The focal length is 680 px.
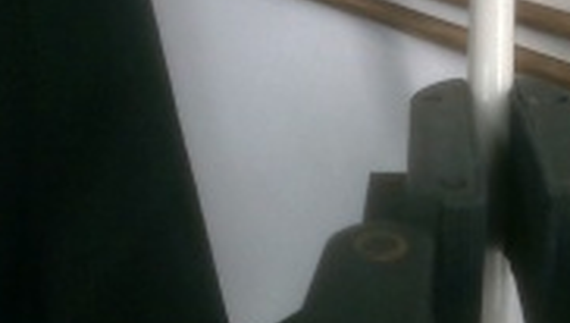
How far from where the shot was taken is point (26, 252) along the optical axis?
18.5 cm

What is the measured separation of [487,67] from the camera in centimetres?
8.7

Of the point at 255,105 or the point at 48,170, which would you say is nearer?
the point at 255,105

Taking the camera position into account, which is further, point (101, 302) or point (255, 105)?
point (101, 302)

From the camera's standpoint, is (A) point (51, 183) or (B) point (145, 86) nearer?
(B) point (145, 86)

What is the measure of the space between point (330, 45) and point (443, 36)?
0.076 feet

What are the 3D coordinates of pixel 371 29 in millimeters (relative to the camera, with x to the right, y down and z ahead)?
(18, -27, 138)

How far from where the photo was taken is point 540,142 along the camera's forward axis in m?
0.076

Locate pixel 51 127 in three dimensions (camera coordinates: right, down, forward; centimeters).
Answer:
(-5.2, -0.9, 17.2)

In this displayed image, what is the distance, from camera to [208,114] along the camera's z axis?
0.468ft

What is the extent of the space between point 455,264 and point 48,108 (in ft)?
0.409

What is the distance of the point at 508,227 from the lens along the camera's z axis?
8.7 centimetres

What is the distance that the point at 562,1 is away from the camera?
134 millimetres

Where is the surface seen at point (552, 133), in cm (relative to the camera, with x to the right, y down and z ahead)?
(3.2, -0.3, 7.8)

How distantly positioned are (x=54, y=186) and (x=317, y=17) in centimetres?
7.8

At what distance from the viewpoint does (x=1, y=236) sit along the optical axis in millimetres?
183

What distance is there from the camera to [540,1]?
0.135 metres

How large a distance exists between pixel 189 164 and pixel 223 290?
0.026 meters

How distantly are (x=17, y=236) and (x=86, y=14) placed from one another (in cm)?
6.0

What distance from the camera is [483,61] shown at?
3.44 inches
